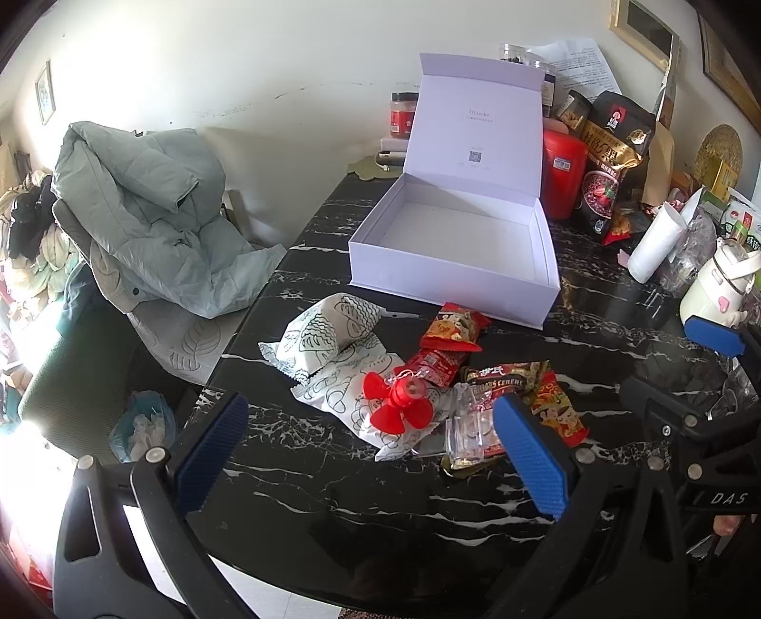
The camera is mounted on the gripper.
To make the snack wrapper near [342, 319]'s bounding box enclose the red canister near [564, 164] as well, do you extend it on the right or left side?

right

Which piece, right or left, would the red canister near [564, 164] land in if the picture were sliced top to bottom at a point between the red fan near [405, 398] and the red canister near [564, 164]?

right

